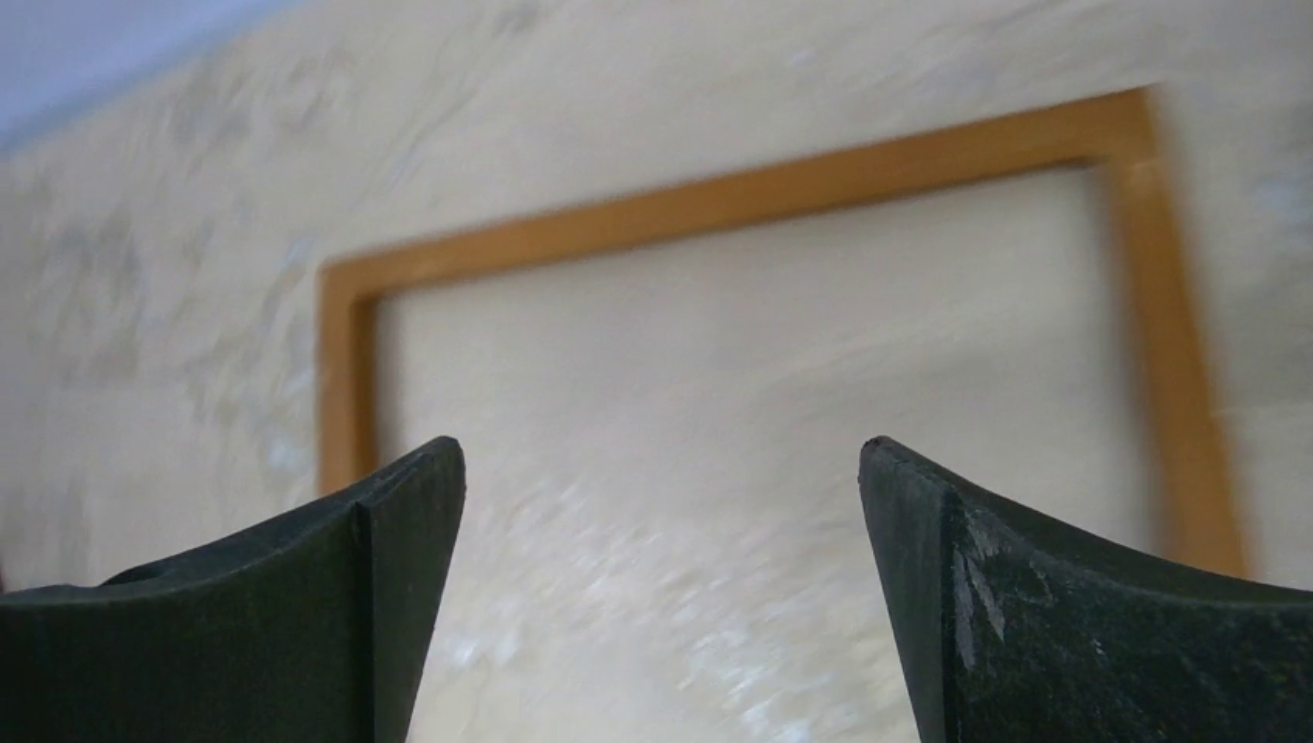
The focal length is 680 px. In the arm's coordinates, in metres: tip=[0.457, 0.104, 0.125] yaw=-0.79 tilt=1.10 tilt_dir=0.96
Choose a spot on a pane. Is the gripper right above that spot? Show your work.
Pane: at (663, 386)
Where the gripper would land: (764, 470)
Gap right in the picture ≈ -0.040 m
Gap up in the picture ≈ 0.034 m
Picture right, in the arm's axes = (cos(yaw), sin(yaw)) = (cos(-0.79), sin(-0.79)) = (0.704, -0.710)
Picture up, in the arm's axes = (-sin(yaw), cos(yaw)) = (0.710, 0.704)
Move = gap right · picture right + gap up · picture up = -0.040 · (0.704, -0.710) + 0.034 · (0.710, 0.704) = (-0.004, 0.052) m
Goal = tip + move = (0.457, 0.104) + (-0.004, 0.052) = (0.453, 0.156) m
Distance to move = √((-0.004)² + 0.052²) = 0.052 m
Lined up (within 0.02 m)? 0.052 ≥ 0.02, so no
